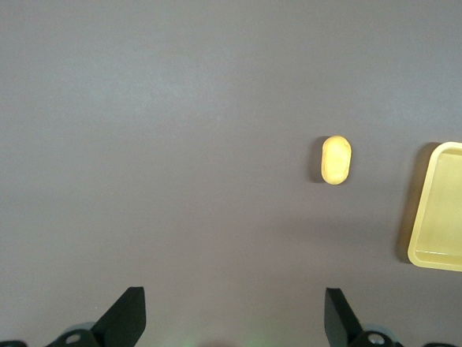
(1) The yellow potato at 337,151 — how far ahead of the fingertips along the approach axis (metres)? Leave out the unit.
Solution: 0.402
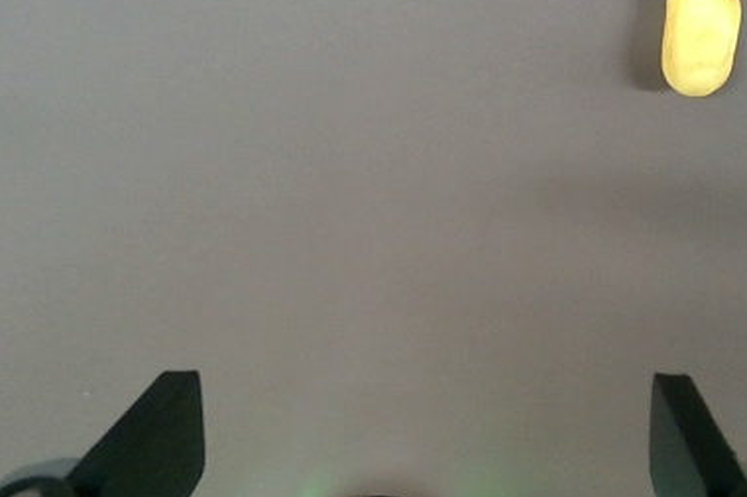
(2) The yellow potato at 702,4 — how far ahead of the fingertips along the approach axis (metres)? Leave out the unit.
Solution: 0.386
